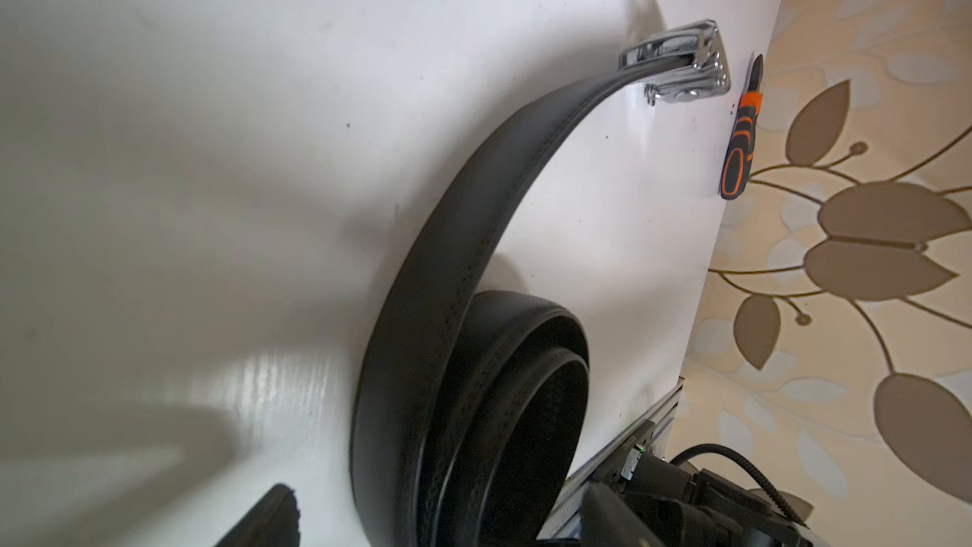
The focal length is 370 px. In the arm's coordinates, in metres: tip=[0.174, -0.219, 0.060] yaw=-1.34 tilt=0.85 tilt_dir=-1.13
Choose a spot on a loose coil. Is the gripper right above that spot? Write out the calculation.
Loose coil: at (463, 401)
Spot straight below the gripper: (336, 421)
Error right in the picture ≈ 0.025 m
Error up in the picture ≈ 0.011 m
Picture right, in the arm's axes = (cos(yaw), sin(yaw)) = (cos(-1.34), sin(-1.34)) = (0.229, -0.973)
Picture up, in the arm's axes = (-sin(yaw), cos(yaw)) = (0.973, 0.229)
Move = error right × picture right + error up × picture up = 0.025 × (0.229, -0.973) + 0.011 × (0.973, 0.229) = (0.016, -0.022) m
Goal = tip + move = (0.174, -0.219) + (0.016, -0.022) = (0.190, -0.241) m
Length of the move = √(0.016² + (-0.022)²) = 0.027 m
Lined up (within 0.02 m)? 0.027 ≥ 0.02, so no
